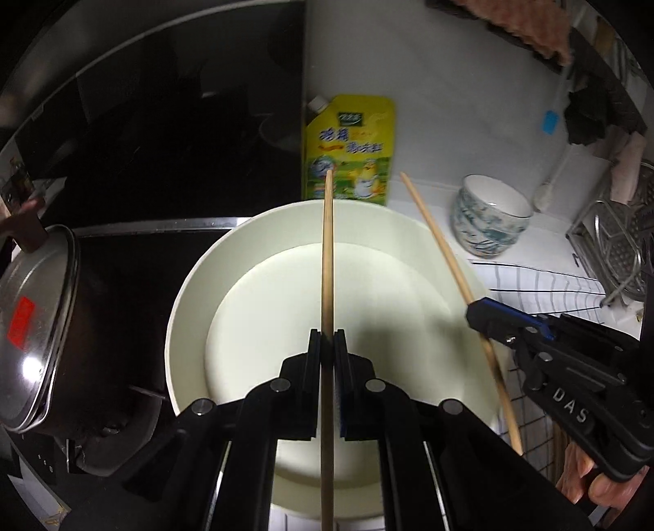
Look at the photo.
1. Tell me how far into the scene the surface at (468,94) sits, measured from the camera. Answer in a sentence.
The z-distance from the camera to the surface at (468,94) is 0.248 meters.
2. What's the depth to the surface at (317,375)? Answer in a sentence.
The camera is separated from the surface at (317,375) by 0.086 meters.
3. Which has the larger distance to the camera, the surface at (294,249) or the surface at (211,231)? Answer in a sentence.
Comparing the surface at (294,249) with the surface at (211,231), the object at greater depth is the surface at (211,231).
